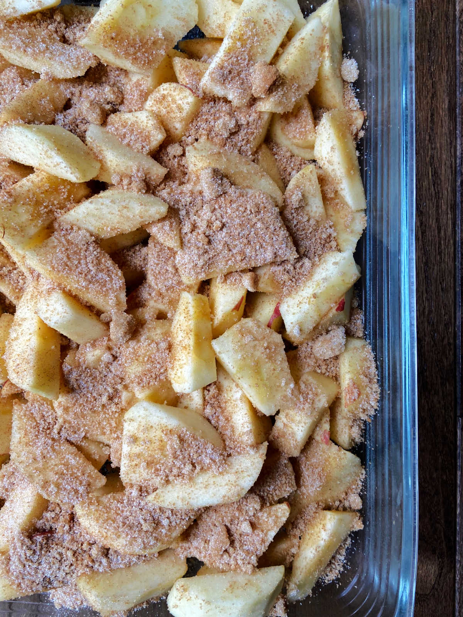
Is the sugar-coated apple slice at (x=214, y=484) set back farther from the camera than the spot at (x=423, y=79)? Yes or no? no
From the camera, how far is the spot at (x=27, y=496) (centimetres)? About 27.2 cm from the camera.
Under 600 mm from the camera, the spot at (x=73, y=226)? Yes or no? yes
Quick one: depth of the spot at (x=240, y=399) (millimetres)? 264 mm.
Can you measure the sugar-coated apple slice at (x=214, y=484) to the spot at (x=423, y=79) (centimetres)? It comes to 22.9 cm.
